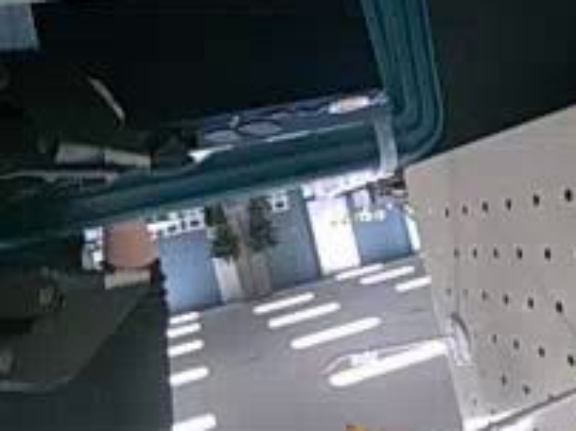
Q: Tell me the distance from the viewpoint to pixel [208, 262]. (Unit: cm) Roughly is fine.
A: 608 centimetres
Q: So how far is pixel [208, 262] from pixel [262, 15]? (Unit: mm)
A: 4902 millimetres
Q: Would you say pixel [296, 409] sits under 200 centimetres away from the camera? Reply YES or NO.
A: NO
